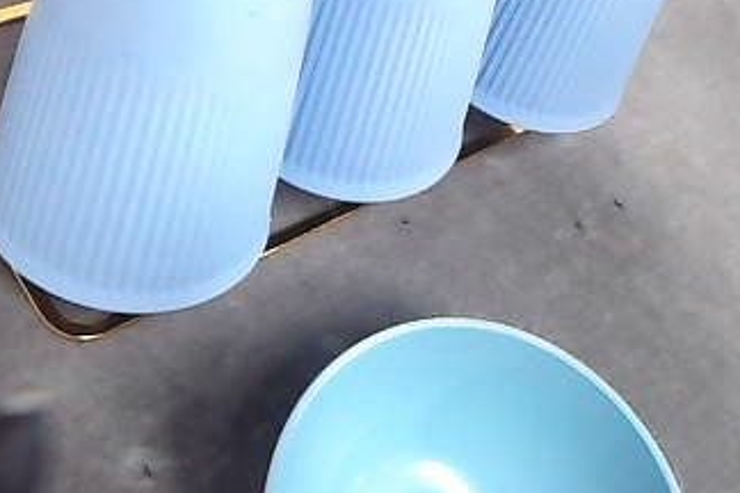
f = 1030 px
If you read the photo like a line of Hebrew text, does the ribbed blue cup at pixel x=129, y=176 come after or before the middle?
After
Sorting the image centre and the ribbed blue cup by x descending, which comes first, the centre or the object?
The centre
